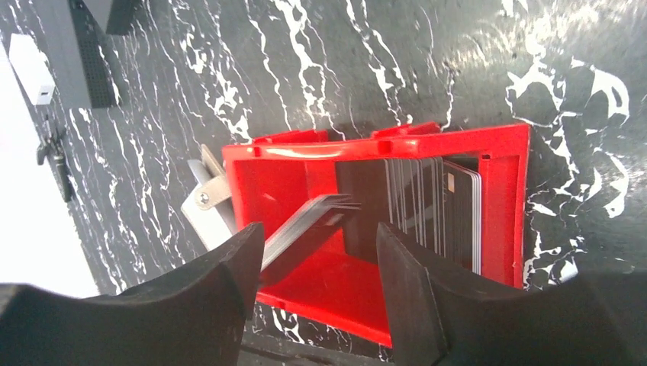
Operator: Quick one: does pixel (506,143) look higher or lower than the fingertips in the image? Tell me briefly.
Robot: In the image, pixel (506,143) appears higher than the fingertips.
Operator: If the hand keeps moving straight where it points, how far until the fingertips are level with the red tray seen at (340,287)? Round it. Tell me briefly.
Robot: 0.02 metres.
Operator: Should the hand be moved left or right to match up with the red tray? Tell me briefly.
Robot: Easy: right.
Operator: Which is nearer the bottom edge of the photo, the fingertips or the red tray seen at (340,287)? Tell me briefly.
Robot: The red tray seen at (340,287) is closer to the bottom edge than the fingertips.
